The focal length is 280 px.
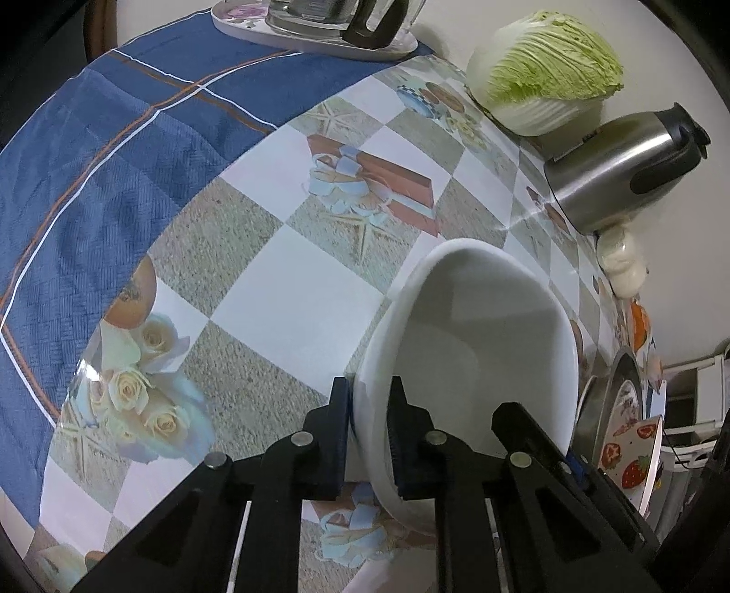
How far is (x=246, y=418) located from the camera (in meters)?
0.111

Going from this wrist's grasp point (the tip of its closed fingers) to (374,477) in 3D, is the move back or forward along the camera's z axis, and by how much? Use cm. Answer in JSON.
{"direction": "back", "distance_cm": 5.7}

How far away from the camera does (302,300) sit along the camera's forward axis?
13.2cm

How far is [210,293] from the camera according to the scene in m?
0.115

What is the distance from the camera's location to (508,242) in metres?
0.207

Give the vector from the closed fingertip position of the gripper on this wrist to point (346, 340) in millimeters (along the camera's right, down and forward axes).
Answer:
(-8, -22, 6)

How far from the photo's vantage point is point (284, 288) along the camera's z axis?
0.130m

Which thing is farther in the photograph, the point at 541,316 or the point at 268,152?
the point at 268,152

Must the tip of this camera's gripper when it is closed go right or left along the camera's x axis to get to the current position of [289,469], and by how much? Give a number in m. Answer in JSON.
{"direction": "left", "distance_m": 0.020}

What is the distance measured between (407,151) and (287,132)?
8.9 cm

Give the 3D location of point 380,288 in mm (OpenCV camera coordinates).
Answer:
(9, -13, 150)

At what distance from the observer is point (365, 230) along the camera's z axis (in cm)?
15.4

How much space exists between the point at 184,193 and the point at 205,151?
0.032 metres

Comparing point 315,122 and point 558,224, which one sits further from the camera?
point 558,224

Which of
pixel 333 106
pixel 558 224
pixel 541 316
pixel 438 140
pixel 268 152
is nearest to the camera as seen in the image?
pixel 541 316

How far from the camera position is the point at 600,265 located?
1.025 feet

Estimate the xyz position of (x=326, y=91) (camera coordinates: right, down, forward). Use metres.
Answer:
(-0.030, -0.175, 0.169)

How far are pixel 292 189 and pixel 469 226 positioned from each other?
0.128 m

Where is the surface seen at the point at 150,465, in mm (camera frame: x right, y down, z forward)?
(-98, 70, 86)

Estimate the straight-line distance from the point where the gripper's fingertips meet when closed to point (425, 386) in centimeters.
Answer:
3.5

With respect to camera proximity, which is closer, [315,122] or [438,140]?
[315,122]

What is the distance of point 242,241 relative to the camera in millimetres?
125

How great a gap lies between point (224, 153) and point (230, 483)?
0.529 ft

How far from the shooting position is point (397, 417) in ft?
0.291

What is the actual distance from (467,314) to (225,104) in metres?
0.205

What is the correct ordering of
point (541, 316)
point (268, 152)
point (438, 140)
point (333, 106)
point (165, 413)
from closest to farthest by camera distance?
point (165, 413) < point (541, 316) < point (268, 152) < point (333, 106) < point (438, 140)
